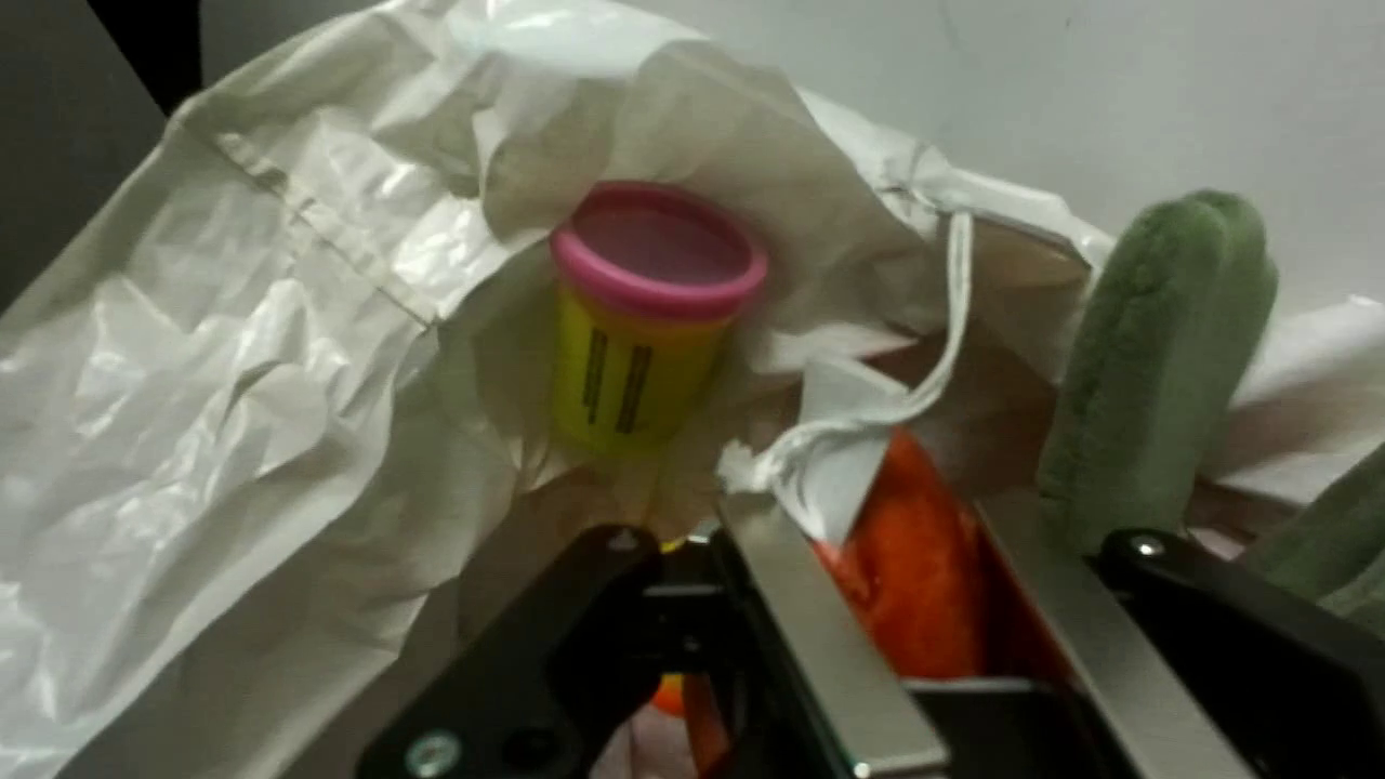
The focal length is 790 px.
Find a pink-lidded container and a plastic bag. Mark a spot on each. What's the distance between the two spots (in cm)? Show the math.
Pink-lidded container: at (661, 261), depth ≈ 17.6 cm
Plastic bag: at (276, 445), depth ≈ 16.1 cm
Offset across the image ≈ 8.7 cm
Depth offset = 17.6 − 16.1 = 1.5 cm
Total distance = √(offset across the image² + depth offset²) = √(8.7² + 1.5²) = 8.8 cm
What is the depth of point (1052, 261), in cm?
16.0
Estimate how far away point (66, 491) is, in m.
0.149
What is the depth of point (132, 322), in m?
0.162
